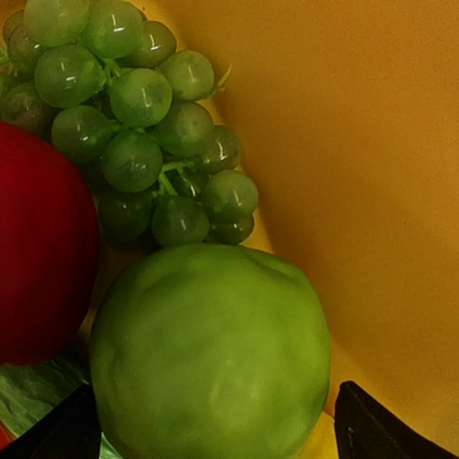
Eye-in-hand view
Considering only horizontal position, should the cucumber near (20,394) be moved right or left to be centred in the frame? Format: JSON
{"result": "right"}

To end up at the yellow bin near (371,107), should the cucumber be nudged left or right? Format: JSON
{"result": "right"}

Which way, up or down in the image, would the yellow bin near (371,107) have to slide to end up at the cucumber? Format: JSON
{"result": "down"}

